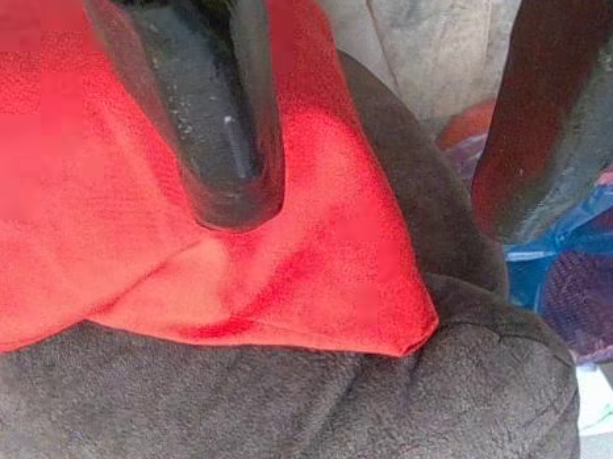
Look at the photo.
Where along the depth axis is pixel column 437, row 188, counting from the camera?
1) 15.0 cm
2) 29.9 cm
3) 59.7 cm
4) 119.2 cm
2)
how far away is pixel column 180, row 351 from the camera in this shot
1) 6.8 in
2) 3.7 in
1)
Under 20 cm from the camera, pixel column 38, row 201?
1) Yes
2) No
1)
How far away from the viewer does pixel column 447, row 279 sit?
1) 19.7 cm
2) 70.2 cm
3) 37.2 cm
1)
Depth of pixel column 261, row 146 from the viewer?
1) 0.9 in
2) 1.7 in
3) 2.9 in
3)
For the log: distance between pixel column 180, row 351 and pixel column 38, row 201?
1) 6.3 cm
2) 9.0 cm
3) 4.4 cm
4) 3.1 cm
1)
